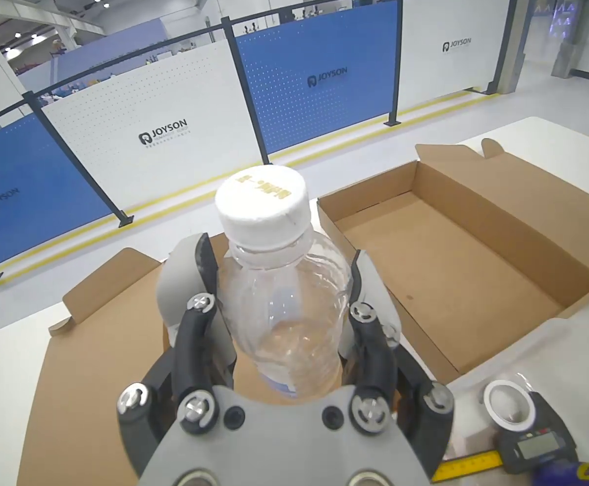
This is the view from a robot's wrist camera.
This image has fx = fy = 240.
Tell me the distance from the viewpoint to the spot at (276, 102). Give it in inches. Roughly 83.7 inches
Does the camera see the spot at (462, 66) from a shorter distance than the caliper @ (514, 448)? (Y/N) N
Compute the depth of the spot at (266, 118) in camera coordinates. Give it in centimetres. Roughly 218.4 centimetres
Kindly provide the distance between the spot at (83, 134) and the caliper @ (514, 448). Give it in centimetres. Roughly 263.1 centimetres
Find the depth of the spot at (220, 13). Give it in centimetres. Roughly 212.4 centimetres
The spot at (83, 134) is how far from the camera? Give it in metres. Roughly 1.711 metres
